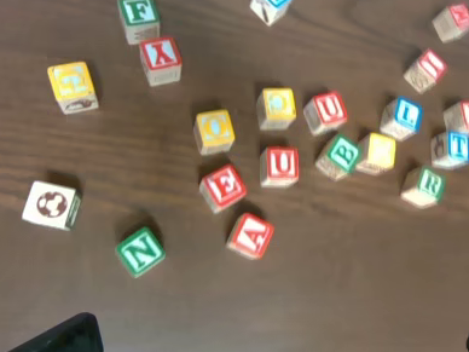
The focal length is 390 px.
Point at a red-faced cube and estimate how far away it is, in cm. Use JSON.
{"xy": [281, 172], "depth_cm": 36.5}
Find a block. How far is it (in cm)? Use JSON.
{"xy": [68, 76], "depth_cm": 32.5}
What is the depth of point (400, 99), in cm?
42.2
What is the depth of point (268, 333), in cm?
36.2
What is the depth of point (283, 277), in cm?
37.6
